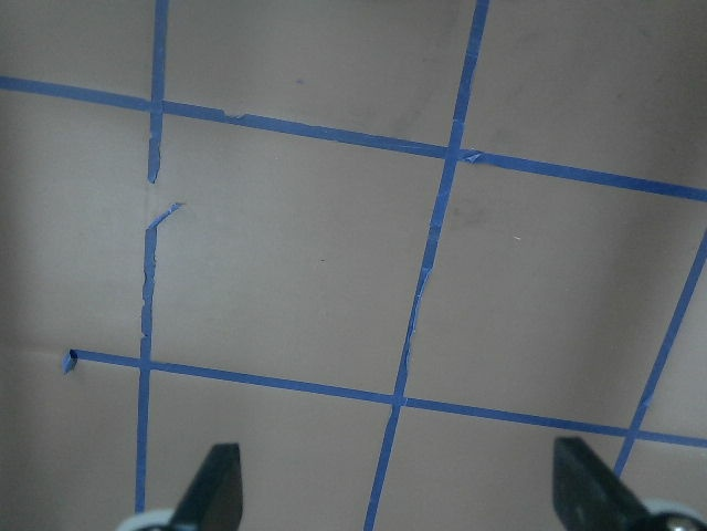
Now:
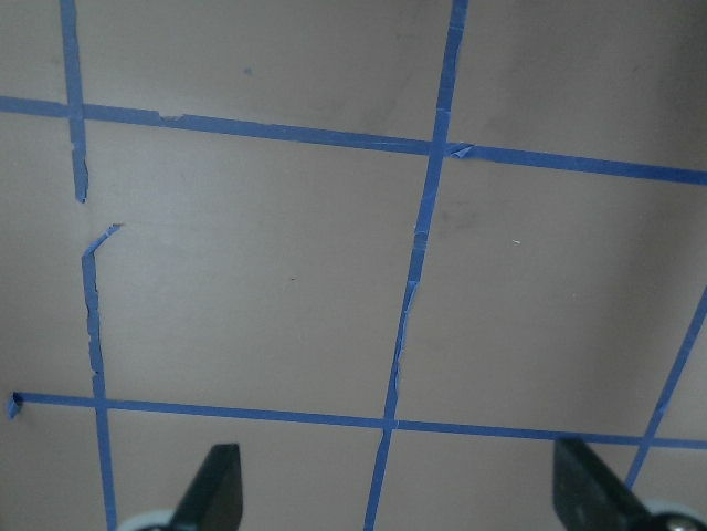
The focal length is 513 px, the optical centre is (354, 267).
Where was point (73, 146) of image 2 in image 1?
[151, 135]
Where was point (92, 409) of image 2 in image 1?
[137, 369]
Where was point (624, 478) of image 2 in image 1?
[613, 470]
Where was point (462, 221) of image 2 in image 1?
[471, 217]
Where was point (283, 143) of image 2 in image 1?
[324, 142]
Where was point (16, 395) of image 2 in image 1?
[72, 352]
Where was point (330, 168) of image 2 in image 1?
[362, 165]
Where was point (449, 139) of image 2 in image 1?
[462, 146]
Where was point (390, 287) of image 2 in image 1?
[406, 272]
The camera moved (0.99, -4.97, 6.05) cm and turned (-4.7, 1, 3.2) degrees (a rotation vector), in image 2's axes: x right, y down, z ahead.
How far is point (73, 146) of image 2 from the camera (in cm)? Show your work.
Same point in image 1: (151, 135)
Lens distortion: small
Without the rotation = (151, 135) rotated by (4.7, -1, -3.2) degrees = (127, 100)
Parallax in x = 127 - 73 = 54 px
Pixels from centre = 127 - 354 = -227 px
Depth = (focal length * move right - pixels from centre * move ahead) / parallax = (513 * 0.99 - (-227) * 6.05) / 54 = (507.87 - (-1373.35)) / 54 = 1881.22 / 54 = 34.8 cm
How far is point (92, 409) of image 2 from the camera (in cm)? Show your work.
Same point in image 1: (137, 369)
Lens distortion: small
Without the rotation = (137, 369) rotated by (4.7, -1, -3.2) degrees = (134, 339)
Parallax in y = 339 - 409 = -70 px
Pixels from centre = 339 - 267 = 72 px
Depth = (focal length * move down - pixels from centre * move ahead) / parallax = (513 * (-4.97) - 72 * 6.05) / (-70) = (-2549.61 - 435.6) / (-70) = -2985.21 / (-70) = 42.6 cm
